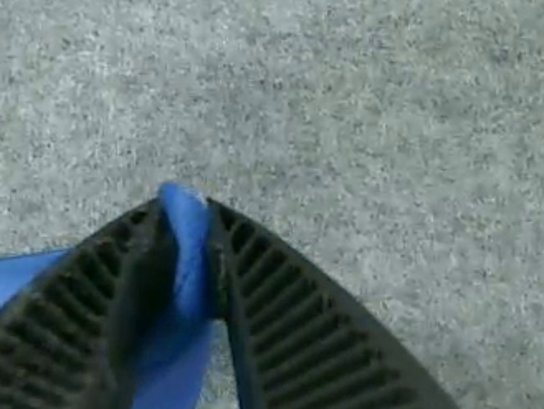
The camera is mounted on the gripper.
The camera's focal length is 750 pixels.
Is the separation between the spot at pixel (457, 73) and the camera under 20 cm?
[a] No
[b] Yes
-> [a] No
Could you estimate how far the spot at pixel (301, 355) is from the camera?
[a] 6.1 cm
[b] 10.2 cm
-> [b] 10.2 cm
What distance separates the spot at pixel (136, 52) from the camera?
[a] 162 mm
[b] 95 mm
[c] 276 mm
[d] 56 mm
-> [c] 276 mm
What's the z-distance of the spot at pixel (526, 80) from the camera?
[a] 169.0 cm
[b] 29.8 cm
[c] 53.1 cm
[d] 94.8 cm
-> [b] 29.8 cm
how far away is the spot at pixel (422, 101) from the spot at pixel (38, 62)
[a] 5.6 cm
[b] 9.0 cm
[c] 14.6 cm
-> [c] 14.6 cm
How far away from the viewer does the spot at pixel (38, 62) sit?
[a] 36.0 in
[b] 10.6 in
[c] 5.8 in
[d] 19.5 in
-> [b] 10.6 in
